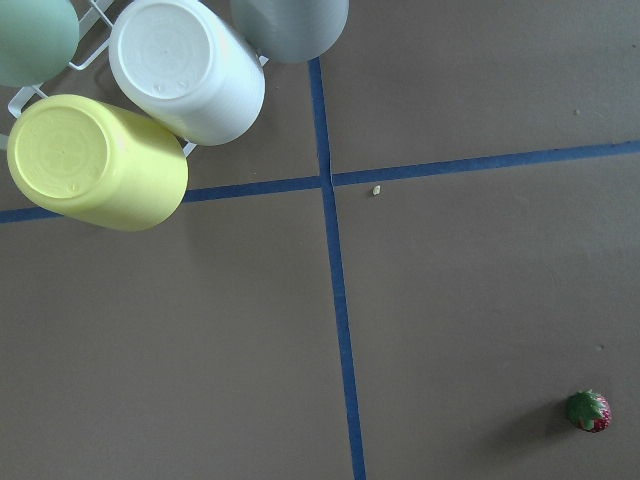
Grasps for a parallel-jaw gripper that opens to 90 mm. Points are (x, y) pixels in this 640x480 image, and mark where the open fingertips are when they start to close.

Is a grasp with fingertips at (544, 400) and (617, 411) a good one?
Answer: Yes

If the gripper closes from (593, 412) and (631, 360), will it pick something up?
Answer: No

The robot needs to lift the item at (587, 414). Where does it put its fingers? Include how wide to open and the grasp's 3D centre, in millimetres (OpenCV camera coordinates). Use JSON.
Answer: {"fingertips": [[562, 433], [598, 379]], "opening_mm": 52, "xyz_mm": [207, 130, 368]}

